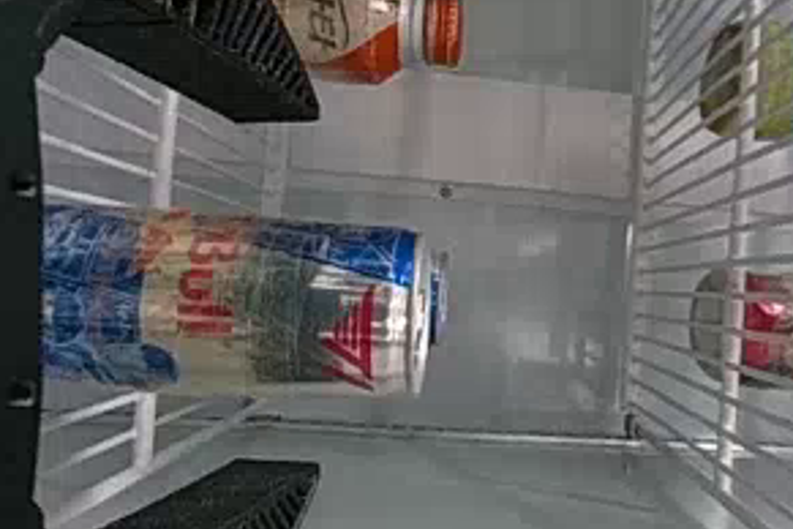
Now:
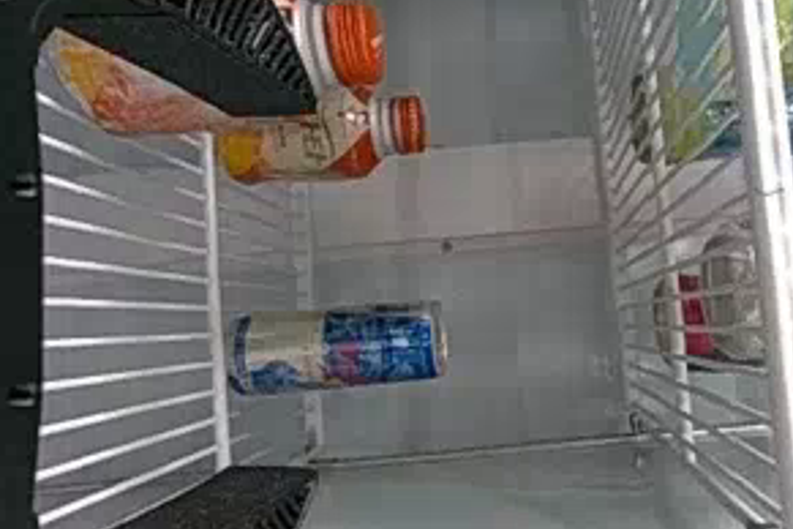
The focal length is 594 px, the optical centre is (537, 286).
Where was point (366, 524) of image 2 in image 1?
[323, 517]
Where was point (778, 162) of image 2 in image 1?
out of view
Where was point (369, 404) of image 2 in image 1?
hidden
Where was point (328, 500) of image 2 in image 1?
hidden
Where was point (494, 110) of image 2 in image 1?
[526, 43]
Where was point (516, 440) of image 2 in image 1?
[492, 424]
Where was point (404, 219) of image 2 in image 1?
[402, 150]
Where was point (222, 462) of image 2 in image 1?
[142, 414]
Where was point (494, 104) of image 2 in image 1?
[527, 37]
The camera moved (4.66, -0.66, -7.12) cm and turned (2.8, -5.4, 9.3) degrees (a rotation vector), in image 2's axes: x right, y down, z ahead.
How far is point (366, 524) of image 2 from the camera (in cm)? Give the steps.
Same point in image 1: (323, 517)
Lens distortion: small
With the camera's turn undone = (323, 517) rotated by (-2.8, 5.4, -9.3) degrees = (422, 572)
Shift in x = 422 - 366 = 56 px
Pixels from centre = 422 - 537 = -115 px
Depth = (focal length * move right - pixels from centre * move ahead) / shift = (594 * 4.66 - (-115) * (-7.12)) / 56 = (2768.04 - 818.8) / 56 = 1949.24 / 56 = 34.8 cm
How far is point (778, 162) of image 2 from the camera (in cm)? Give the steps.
Same point in image 1: out of view, so can't triangulate
Depth by eye: about 19.9 cm
